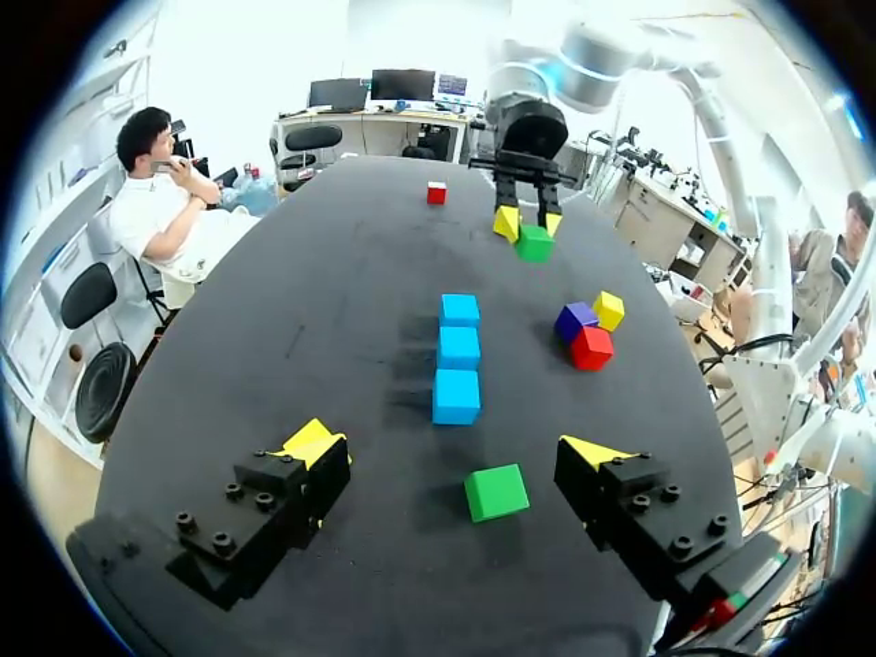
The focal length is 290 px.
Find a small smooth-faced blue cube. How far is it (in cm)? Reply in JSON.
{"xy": [457, 342], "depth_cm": 22.3}
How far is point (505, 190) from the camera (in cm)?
29.0
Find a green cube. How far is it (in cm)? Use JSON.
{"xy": [494, 492], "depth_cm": 15.1}
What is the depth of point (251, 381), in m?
0.20
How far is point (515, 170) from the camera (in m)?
0.29
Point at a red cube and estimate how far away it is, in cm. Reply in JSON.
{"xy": [591, 348], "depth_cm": 24.2}
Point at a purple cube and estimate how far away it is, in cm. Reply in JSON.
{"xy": [576, 315], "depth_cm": 26.9}
